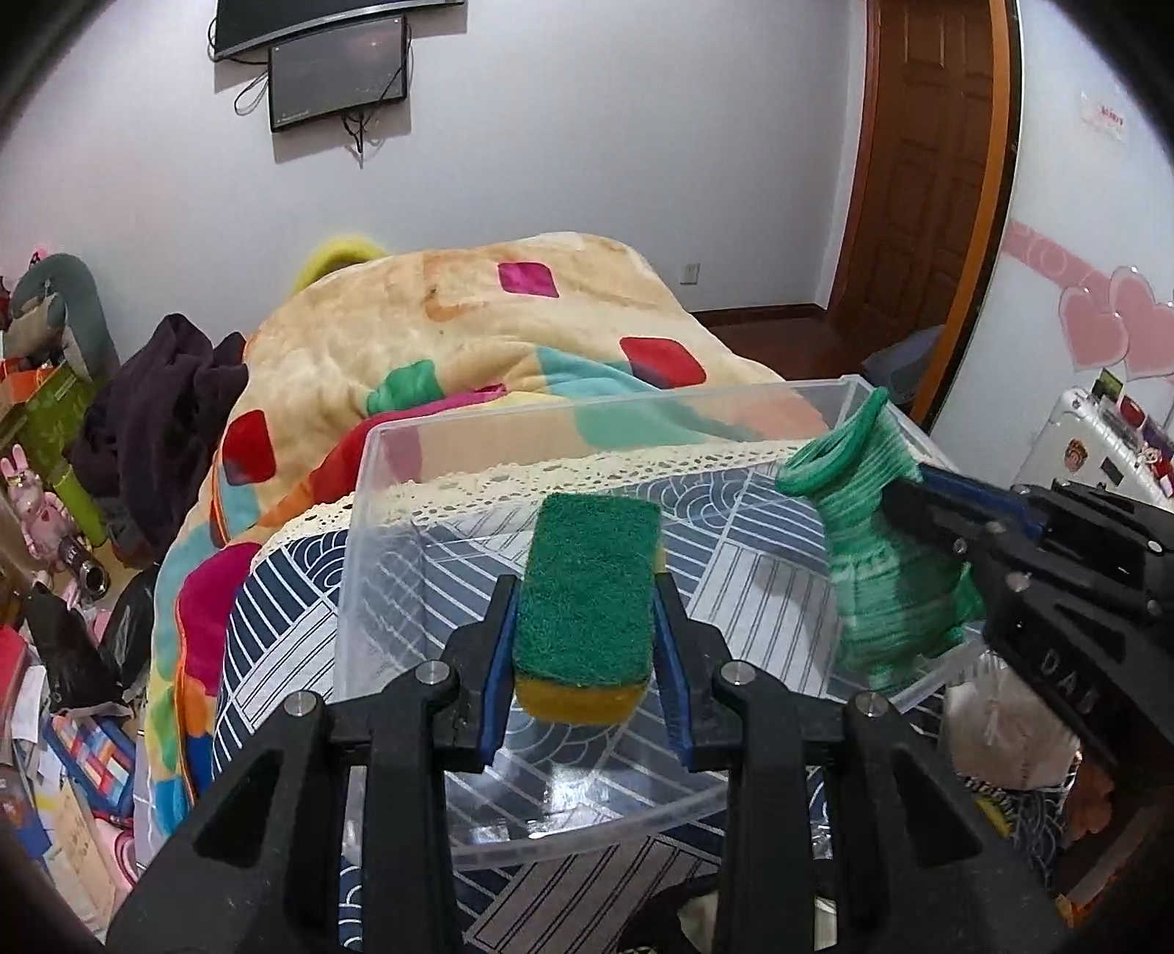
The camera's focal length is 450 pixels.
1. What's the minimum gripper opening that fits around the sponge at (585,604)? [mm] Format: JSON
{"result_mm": 31}
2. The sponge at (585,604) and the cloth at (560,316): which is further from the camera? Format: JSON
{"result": "cloth"}
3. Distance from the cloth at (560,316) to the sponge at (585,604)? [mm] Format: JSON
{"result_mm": 501}
